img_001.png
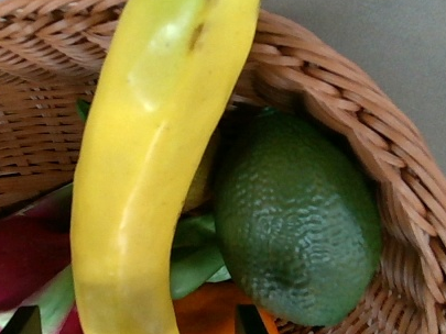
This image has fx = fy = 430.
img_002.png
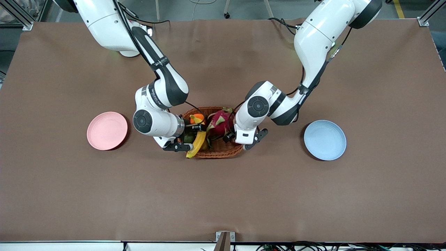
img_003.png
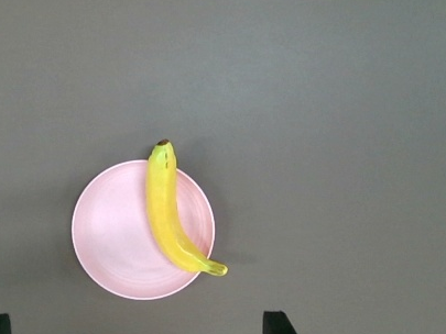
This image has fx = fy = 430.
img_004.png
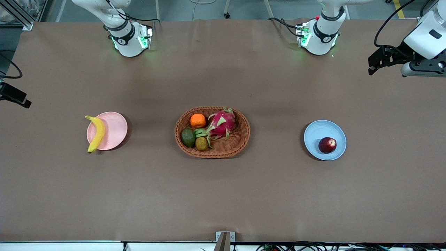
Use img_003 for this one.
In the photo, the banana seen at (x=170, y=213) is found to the right of the gripper.
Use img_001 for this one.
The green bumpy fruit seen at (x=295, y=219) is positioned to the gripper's right.
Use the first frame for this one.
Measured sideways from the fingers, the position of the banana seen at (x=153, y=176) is 0.7 centimetres to the right.
